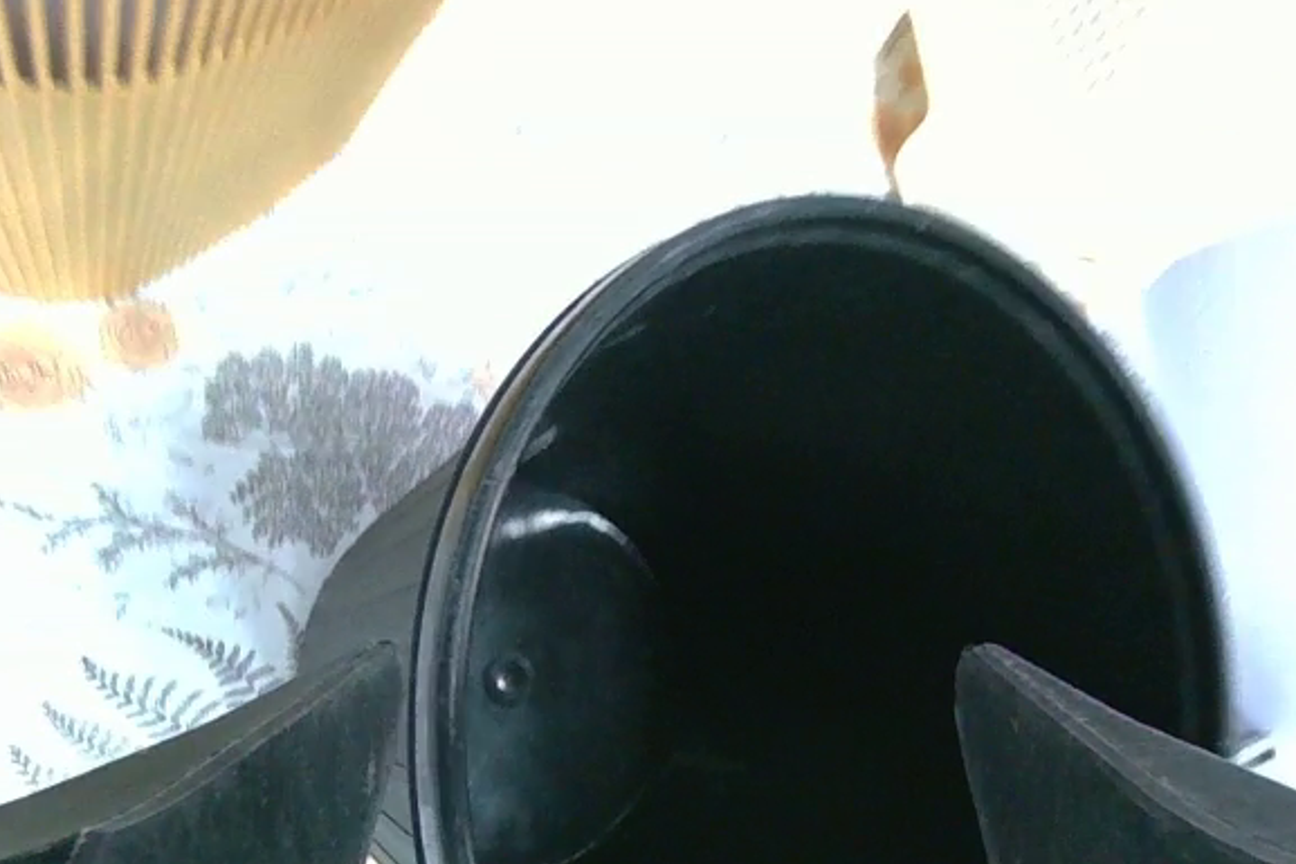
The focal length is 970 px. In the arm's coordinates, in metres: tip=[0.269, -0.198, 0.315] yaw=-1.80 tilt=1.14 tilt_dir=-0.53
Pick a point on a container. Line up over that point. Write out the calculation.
Container: at (865, 555)
Going straight down, the gripper lands at: (299, 692)
Offset right in the image: about 0.172 m
Offset up in the image: about 0.051 m
Image right, in the arm's axes = (cos(yaw), sin(yaw)) = (cos(-1.80), sin(-1.80)) = (-0.227, -0.974)
Image up, in the arm's axes = (-sin(yaw), cos(yaw)) = (0.974, -0.227)
Move = offset right * image right + offset up * image up = 0.172 * (-0.227, -0.974) + 0.051 * (0.974, -0.227) = (0.011, -0.179) m
New position = tip + move = (0.269, -0.198) + (0.011, -0.179) = (0.280, -0.377) m
Distance to move = sqrt(0.011^2 + (-0.179)^2) = 0.179 m
Lined up before the move (within 0.02 m)? 0.179 >= 0.02, so no
